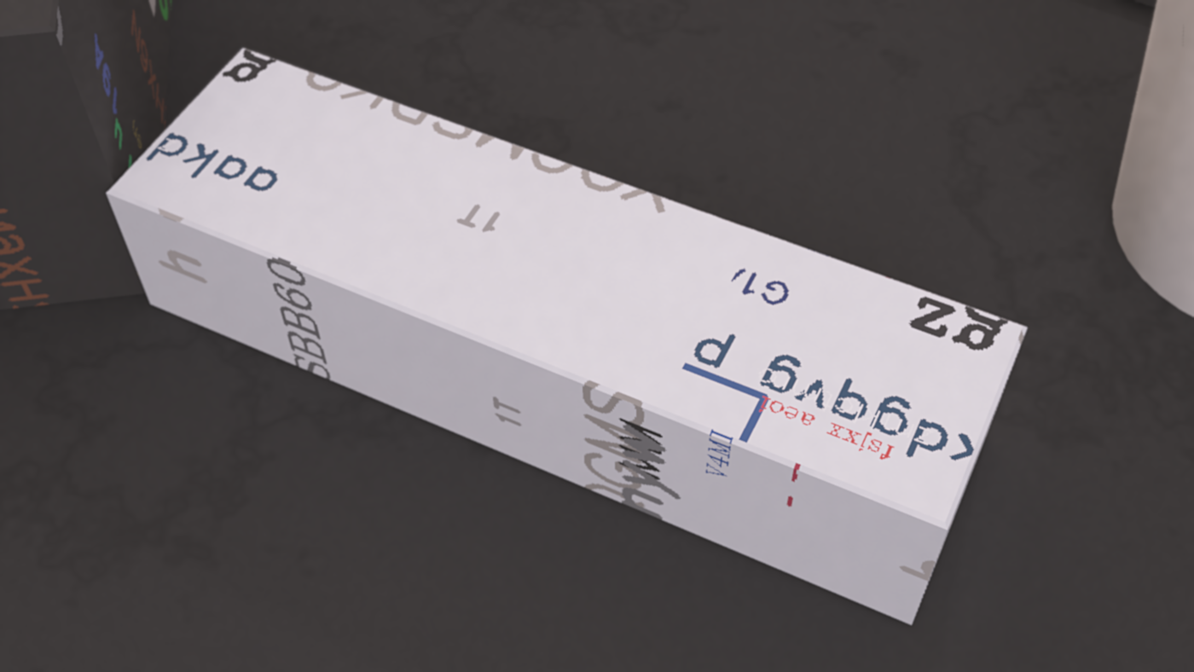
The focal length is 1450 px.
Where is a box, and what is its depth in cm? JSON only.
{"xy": [575, 323], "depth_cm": 27.1}
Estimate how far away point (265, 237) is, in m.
0.284
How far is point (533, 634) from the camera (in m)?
0.273
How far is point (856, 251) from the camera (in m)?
0.330
